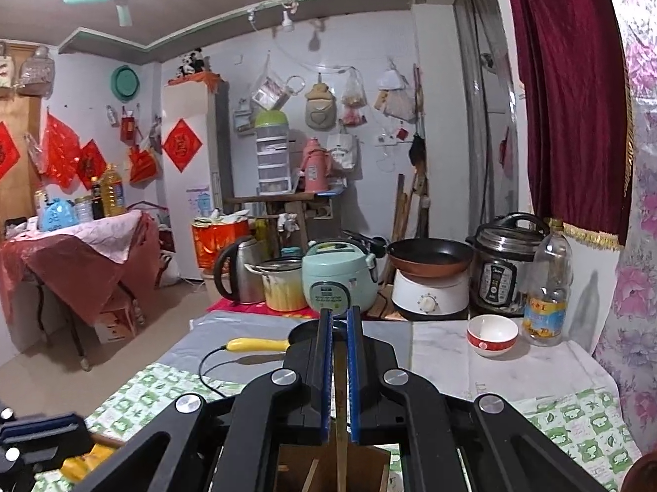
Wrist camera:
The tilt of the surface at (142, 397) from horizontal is 0°.
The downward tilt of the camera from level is 14°.
